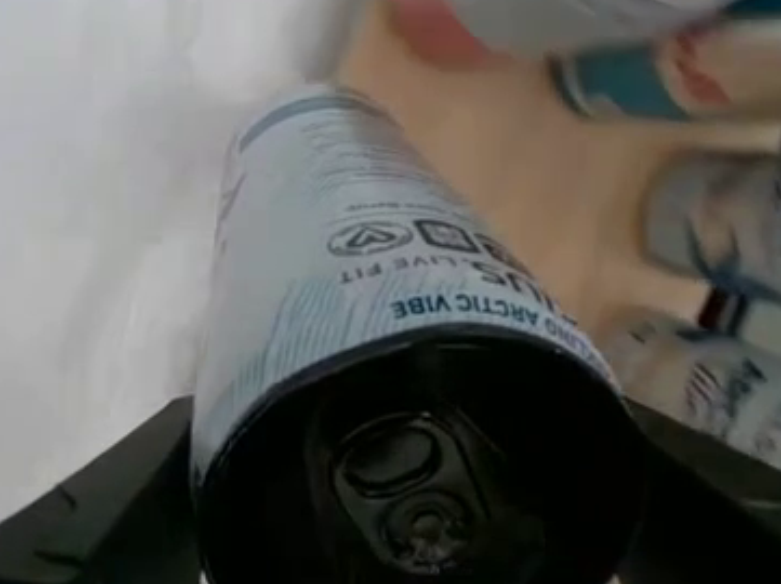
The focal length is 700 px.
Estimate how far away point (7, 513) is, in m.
0.321
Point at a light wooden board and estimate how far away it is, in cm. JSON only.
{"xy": [554, 171], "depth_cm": 29.0}
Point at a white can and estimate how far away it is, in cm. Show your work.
Location: (401, 366)
Edge pixels: (204, 555), (522, 268)
Span in the image = sqrt((522 - 204)**2 + (555 - 268)**2) = 428 px
Physical span ~ 5.4 cm
Depth = focal length * physical span / span in the image = 700 * 5.4 / 428 = 8.8 cm
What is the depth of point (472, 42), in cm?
21.9
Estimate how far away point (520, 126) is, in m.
0.282
